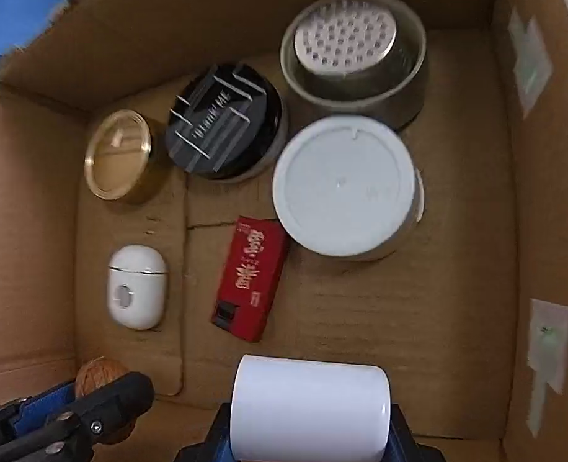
<question>Would you say the point at x=213, y=361 lies more than 10 in from where the camera is?</question>
<answer>No</answer>
<question>what depth is the point at x=204, y=127 at</question>
<answer>Approx. 8.1 in</answer>
<question>Say the depth of the point at x=286, y=221.</question>
<answer>Approx. 6.5 in</answer>
<question>Find the distance between the point at x=302, y=249 and the camera.</question>
<answer>Approx. 8.0 in</answer>
<question>Relative to the camera, is the point at x=192, y=313 farther off than the point at x=359, y=439?</question>
<answer>Yes</answer>
<question>What's the distance to the point at x=415, y=308 from the camera position?</question>
<answer>Approx. 6.9 in</answer>
